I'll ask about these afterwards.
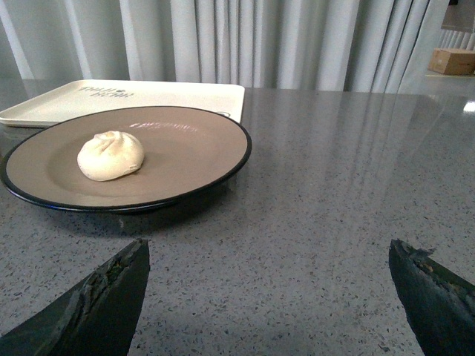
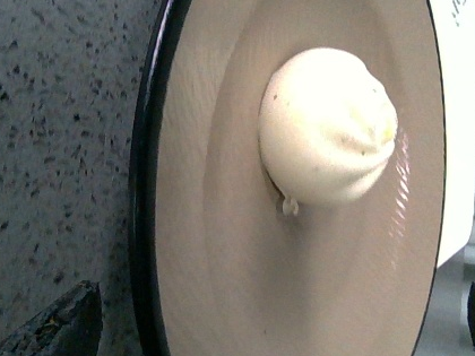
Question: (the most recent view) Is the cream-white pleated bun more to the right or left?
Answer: Right

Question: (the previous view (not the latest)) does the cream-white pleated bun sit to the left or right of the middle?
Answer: Left

